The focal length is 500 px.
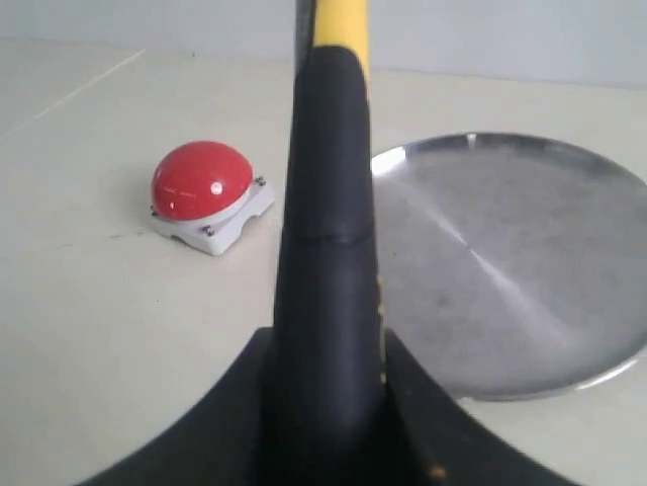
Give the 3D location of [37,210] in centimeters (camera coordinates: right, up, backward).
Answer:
(-30.5, 1.5, -54.1)

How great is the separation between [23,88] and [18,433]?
67.7cm

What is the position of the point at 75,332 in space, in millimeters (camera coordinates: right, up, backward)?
(-193, -85, -395)

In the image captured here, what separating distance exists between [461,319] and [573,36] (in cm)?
31.5

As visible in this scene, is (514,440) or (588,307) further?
(588,307)

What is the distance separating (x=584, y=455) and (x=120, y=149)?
55.4 centimetres

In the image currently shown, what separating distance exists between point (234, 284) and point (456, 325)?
0.573 feet

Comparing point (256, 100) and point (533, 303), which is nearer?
point (533, 303)

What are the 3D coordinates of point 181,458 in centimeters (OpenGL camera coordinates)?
(-1.8, -3.1, -6.6)

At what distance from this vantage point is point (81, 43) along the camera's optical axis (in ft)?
3.064

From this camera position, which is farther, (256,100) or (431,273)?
(256,100)

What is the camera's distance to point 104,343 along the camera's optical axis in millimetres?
380

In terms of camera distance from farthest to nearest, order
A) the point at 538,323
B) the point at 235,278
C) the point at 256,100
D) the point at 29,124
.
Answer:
the point at 29,124
the point at 256,100
the point at 235,278
the point at 538,323

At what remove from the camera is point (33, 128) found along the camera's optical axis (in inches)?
27.73

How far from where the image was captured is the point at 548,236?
363 mm

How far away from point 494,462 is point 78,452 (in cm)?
33.0

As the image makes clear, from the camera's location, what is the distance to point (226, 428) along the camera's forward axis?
0.074m

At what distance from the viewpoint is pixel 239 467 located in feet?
0.206

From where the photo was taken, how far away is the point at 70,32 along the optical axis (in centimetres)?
92.8

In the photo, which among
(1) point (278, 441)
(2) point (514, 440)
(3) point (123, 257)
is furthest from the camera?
(3) point (123, 257)

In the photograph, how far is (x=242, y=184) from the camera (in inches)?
16.58

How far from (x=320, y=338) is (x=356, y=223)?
2.2 centimetres

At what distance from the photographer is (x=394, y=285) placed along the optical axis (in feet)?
1.179
